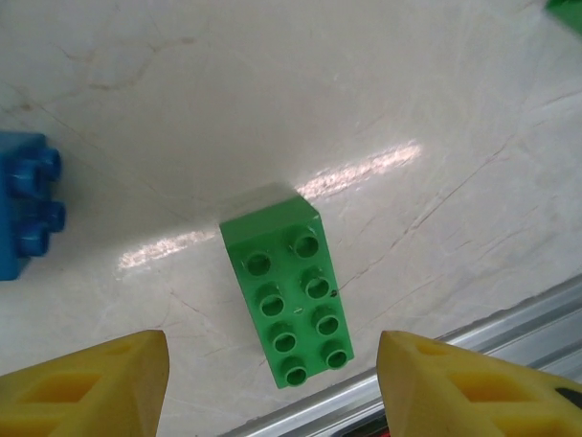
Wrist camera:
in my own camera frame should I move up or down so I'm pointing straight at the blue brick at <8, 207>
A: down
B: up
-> B
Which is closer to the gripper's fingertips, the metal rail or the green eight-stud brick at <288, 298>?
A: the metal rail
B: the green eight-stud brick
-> B
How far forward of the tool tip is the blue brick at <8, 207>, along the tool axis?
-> 0.01 m.
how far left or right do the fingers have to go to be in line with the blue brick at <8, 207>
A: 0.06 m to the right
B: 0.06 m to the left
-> B
